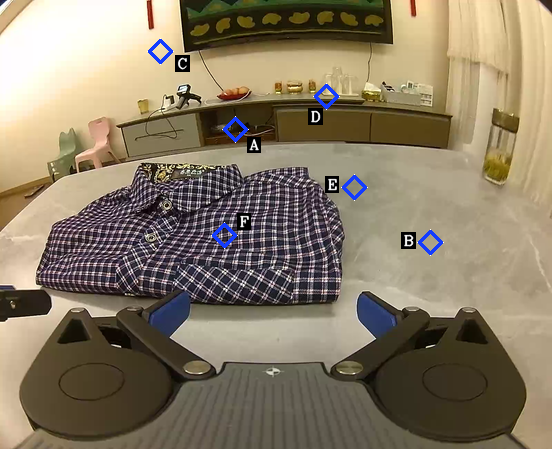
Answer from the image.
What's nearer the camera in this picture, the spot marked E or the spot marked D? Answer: spot marked E
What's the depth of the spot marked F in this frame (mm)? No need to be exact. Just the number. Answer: 265
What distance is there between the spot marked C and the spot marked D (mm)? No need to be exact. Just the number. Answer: 1241
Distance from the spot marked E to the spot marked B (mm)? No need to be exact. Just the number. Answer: 137
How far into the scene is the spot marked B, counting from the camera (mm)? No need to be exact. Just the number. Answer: 227
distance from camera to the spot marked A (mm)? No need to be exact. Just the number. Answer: 1576
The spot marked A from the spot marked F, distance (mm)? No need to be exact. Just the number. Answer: 1486
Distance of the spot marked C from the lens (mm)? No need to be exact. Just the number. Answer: 1406
